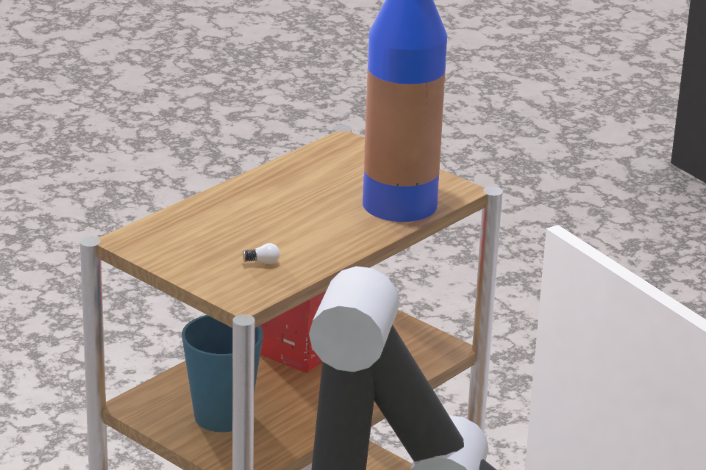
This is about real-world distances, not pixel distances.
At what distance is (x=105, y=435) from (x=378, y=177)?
0.386m

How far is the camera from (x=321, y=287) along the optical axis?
6.145 feet

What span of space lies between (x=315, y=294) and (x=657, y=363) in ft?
2.479

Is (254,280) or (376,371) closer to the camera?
(376,371)

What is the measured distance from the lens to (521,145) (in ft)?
16.931

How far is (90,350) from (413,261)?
2.658m

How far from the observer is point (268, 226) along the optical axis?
195.8 cm

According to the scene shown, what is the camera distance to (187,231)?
1943mm

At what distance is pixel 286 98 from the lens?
5.367m

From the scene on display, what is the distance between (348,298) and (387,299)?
42 millimetres

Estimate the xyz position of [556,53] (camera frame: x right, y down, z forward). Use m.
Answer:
(0.584, -0.520, 5.696)

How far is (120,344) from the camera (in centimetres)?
423.6

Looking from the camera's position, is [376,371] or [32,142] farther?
[32,142]

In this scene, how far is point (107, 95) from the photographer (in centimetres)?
535.1

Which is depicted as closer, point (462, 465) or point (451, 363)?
point (462, 465)

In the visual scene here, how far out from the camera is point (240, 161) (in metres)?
5.022

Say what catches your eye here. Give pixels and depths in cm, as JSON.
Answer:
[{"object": "bulb", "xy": [262, 254], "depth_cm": 188.0}]

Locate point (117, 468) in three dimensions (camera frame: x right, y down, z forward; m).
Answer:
(-0.456, 0.452, 3.839)
